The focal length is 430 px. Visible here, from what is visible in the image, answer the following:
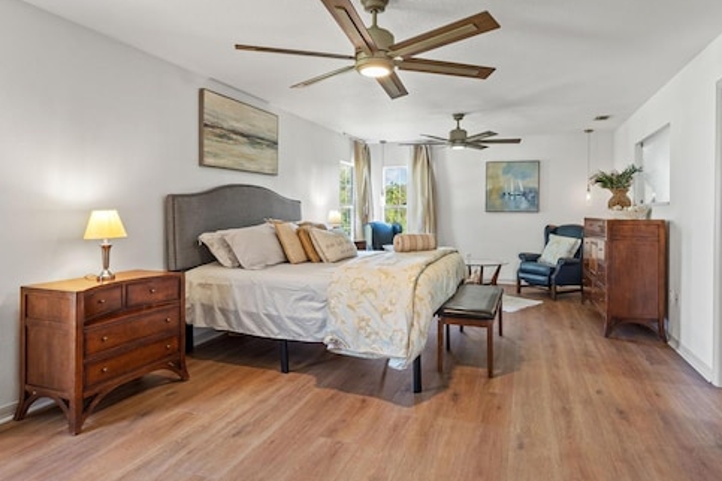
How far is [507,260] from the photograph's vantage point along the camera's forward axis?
727 centimetres

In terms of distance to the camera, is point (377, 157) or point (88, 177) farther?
point (377, 157)

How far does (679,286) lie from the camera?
3.72 m

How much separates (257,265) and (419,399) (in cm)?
173

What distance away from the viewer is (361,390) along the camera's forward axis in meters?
3.08

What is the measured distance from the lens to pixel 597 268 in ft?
15.9

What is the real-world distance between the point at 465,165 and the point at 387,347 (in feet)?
17.1

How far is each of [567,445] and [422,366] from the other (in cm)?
133

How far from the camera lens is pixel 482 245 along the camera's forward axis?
7.45m

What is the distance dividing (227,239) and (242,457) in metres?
1.97

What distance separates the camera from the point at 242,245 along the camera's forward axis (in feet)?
12.5

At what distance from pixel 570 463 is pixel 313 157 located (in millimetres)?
4856

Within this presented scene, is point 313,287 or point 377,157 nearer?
point 313,287

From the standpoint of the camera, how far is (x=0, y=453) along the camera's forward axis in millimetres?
2368

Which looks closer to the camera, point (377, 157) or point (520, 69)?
point (520, 69)

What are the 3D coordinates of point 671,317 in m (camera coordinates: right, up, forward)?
(2.87, -0.70, 3.90)

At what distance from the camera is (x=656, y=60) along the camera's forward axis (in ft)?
10.9

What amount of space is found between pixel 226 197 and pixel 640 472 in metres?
3.80

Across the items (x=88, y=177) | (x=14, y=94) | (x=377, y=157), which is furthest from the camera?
(x=377, y=157)

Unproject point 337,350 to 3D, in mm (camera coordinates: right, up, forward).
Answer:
(-162, -772, 3154)

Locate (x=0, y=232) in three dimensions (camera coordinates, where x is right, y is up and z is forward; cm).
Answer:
(-206, 6, 261)

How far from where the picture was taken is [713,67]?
2927mm

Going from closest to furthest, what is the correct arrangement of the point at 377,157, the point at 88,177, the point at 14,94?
1. the point at 14,94
2. the point at 88,177
3. the point at 377,157
